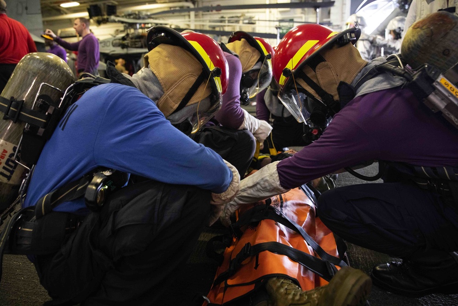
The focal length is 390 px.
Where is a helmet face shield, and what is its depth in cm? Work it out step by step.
Pixel: (205, 108)
Edges: (191, 132), (217, 83)
Apparent size = sqrt((217 - 191)**2 + (132 - 83)**2) = 55 px
Real size ~ 19.7 cm
Depth = focal length * real size / apparent size = 390 * 19.7 / 55 = 139.7 cm
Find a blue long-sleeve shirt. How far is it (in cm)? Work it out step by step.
Pixel: (122, 146)
Edges: (46, 144), (222, 160)
Apparent size = sqrt((222 - 46)**2 + (160 - 144)**2) = 177 px
Real size ~ 45.5 cm
Depth = focal length * real size / apparent size = 390 * 45.5 / 177 = 100.3 cm
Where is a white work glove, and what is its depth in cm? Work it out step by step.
Pixel: (255, 190)
Edges: (220, 218), (279, 161)
Apparent size = sqrt((279 - 220)**2 + (218 - 161)**2) = 82 px
Real size ~ 27.3 cm
Depth = focal length * real size / apparent size = 390 * 27.3 / 82 = 129.8 cm
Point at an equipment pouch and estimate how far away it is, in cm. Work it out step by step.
Pixel: (40, 232)
Edges: (7, 243), (81, 219)
Apparent size = sqrt((81 - 7)**2 + (243 - 219)**2) = 78 px
Real size ~ 20.1 cm
Depth = focal length * real size / apparent size = 390 * 20.1 / 78 = 100.5 cm
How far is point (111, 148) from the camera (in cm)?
98.0
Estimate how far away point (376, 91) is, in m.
1.15
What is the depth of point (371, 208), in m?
1.26
